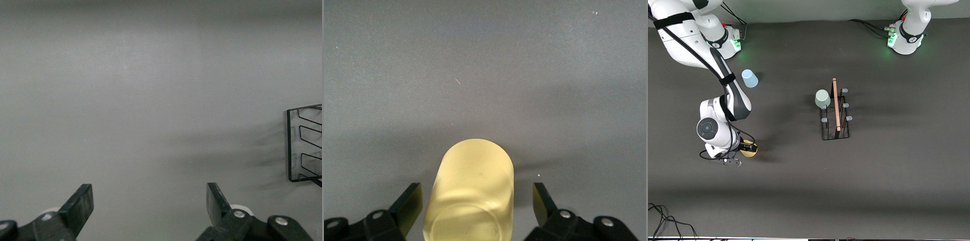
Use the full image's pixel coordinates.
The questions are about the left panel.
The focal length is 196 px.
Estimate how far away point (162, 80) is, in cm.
55.7
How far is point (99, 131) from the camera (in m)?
0.585
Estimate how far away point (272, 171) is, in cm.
59.6
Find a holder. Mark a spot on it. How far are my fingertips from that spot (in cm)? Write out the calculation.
Where the fingertips would meet: at (150, 196), depth ≈ 16.4 cm
Holder: at (304, 145), depth ≈ 58.1 cm
Forward = object depth - fingertip depth = 58.1 - 16.4 = 41.7 cm
Right of the fingertips ≈ 43.7 cm
Down from the fingertips ≈ 0.8 cm
Total distance = √(forward² + right² + down²) = √(41.7² + 43.7² + 0.8²) = 60.4 cm
